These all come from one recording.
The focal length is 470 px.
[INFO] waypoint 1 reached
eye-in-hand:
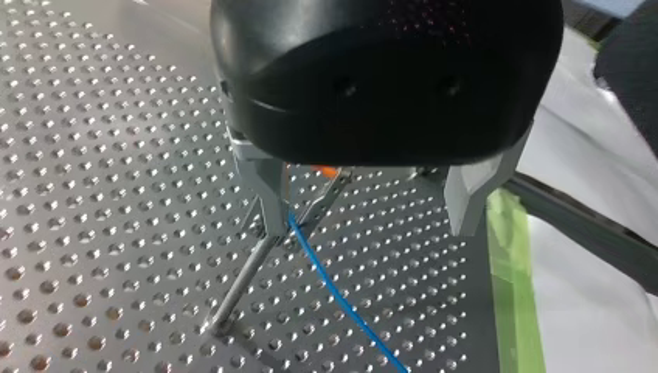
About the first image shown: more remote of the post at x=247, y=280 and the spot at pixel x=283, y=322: the spot at pixel x=283, y=322
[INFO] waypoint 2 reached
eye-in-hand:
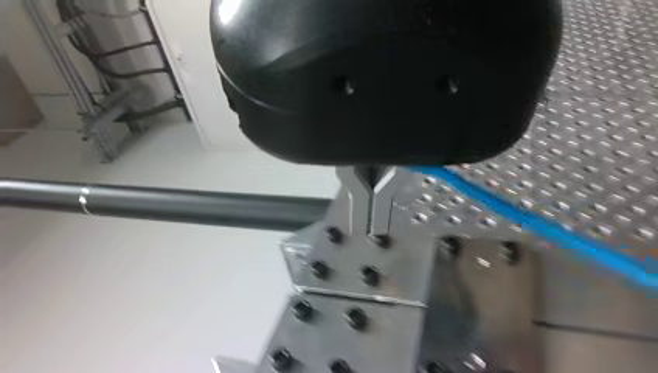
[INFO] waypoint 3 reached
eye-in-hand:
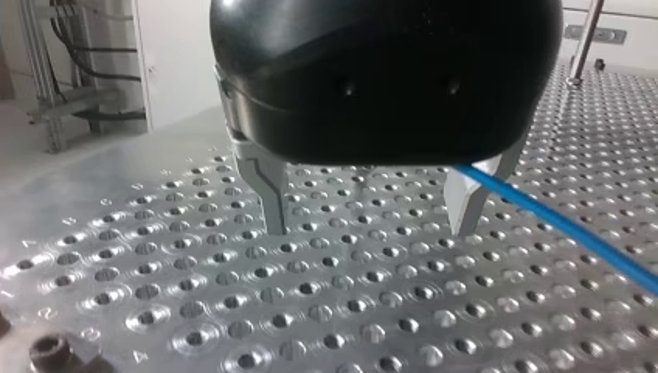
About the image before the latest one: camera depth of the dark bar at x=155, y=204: 0.42 metres
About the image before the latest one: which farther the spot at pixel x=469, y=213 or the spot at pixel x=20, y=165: the spot at pixel x=20, y=165
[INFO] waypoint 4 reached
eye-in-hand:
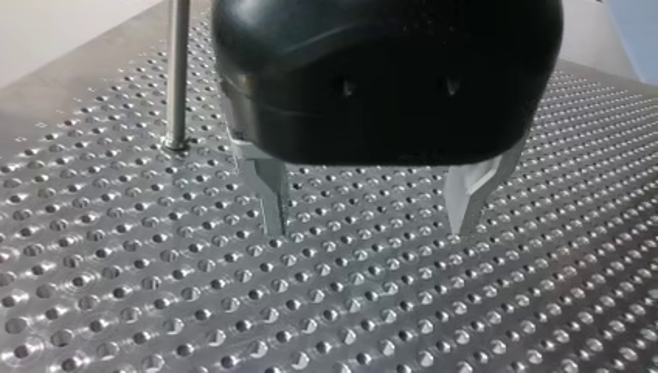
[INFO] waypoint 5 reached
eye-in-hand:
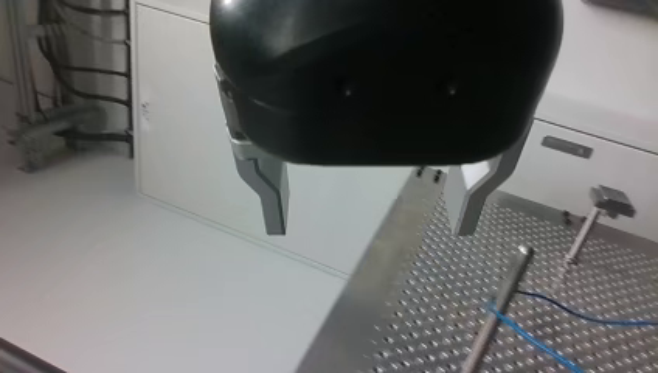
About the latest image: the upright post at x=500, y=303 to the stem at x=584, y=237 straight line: 0.35 metres
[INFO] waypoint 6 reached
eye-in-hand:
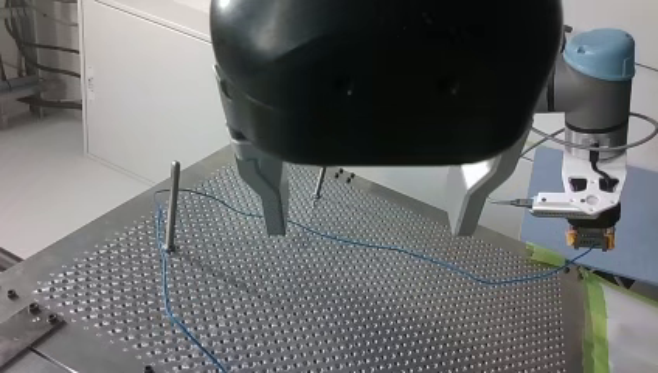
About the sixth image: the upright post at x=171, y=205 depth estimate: 0.70 metres
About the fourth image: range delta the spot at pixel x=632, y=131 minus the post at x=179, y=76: 0.25 metres
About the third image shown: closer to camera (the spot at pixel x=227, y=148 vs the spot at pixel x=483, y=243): the spot at pixel x=483, y=243
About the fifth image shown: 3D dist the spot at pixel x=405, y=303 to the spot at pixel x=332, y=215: 1.00 metres
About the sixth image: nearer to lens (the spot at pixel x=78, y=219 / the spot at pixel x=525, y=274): the spot at pixel x=525, y=274
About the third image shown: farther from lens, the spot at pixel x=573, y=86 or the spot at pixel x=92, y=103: the spot at pixel x=92, y=103
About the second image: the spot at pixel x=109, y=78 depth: 1.92 metres
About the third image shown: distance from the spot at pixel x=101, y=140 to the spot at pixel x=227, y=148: 1.85 metres
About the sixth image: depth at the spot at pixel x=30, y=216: 1.69 metres
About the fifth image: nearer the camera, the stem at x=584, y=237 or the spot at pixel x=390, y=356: the spot at pixel x=390, y=356
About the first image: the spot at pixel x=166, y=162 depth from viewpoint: 0.37 metres
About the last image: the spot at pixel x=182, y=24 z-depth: 1.67 metres
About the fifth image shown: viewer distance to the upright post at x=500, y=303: 0.35 metres
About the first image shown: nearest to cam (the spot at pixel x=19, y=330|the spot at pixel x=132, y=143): the spot at pixel x=19, y=330
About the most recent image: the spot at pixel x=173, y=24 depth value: 1.66 metres
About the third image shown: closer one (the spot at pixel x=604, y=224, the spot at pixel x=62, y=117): the spot at pixel x=604, y=224
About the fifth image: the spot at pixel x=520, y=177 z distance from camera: 1.23 metres
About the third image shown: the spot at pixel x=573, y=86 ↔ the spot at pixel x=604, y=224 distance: 0.31 metres
